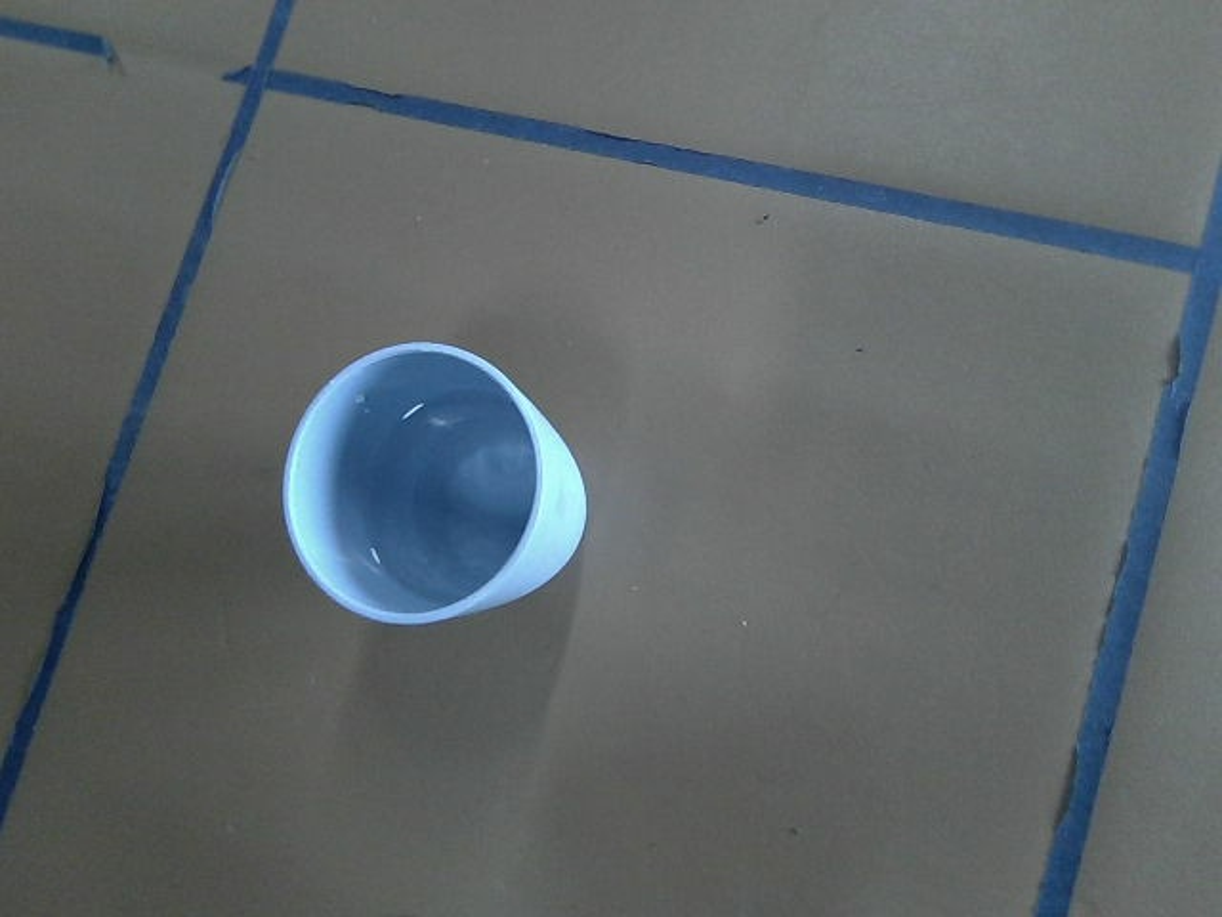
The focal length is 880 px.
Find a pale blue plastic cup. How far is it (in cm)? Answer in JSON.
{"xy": [434, 495], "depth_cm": 33.0}
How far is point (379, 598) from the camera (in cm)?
25.6
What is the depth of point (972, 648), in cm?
31.0
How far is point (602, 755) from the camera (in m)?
0.329
